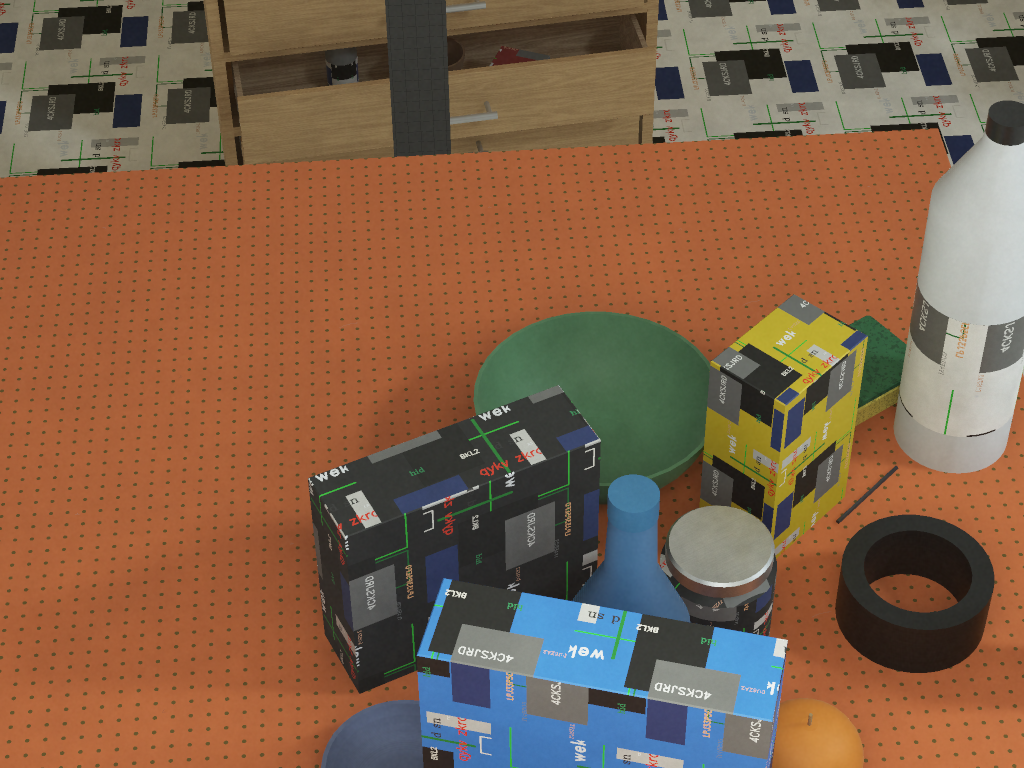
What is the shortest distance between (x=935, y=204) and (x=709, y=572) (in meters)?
0.309

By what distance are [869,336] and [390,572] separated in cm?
49.5

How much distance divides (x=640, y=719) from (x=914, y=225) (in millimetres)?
817

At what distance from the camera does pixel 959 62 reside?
140.39 inches

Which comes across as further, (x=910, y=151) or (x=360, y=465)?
(x=910, y=151)

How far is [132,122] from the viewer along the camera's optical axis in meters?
3.471

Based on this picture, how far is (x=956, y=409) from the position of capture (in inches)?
63.83

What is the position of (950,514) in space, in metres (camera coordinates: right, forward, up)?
(0.330, 1.638, -0.098)

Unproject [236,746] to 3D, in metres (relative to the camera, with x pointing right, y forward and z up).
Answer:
(-0.189, 1.491, -0.249)

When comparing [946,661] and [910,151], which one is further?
[910,151]

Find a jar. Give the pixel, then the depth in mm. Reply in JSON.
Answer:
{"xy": [722, 568], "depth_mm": 1470}

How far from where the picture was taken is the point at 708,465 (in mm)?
1585

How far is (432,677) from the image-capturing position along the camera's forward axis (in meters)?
1.196

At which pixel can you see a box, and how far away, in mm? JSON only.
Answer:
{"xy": [783, 419], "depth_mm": 1494}

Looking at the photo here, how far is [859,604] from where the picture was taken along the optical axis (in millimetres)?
1515

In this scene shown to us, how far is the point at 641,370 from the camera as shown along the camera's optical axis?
1710 millimetres

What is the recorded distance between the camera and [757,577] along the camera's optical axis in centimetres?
146.7

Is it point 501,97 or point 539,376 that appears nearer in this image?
point 539,376

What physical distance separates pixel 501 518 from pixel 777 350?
230 millimetres
